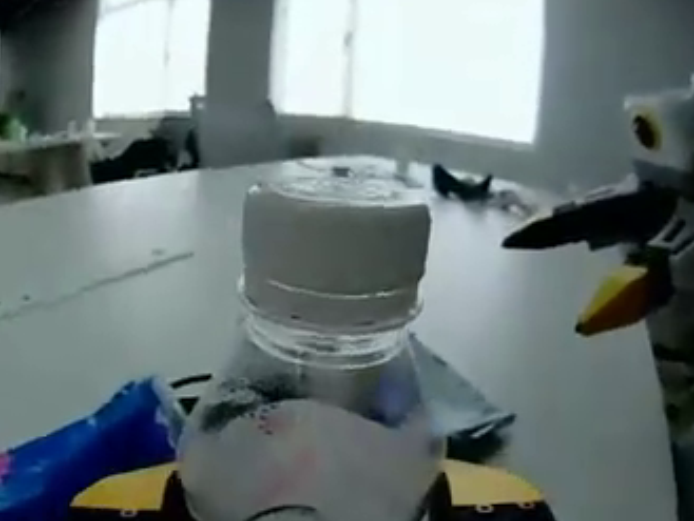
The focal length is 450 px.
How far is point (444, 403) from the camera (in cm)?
29.5
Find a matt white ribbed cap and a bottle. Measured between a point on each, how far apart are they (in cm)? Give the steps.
Matt white ribbed cap: pixel (336, 245), depth ≈ 6.7 cm
Bottle: pixel (306, 446), depth ≈ 7.4 cm
Gap across the image ≈ 3.4 cm
Depth gap = 7.4 - 6.7 = 0.7 cm
Distance = √(gap across the image² + depth gap²) = √(3.4² + 0.7²) = 3.5 cm
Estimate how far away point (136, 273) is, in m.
0.507
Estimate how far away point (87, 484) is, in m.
0.176
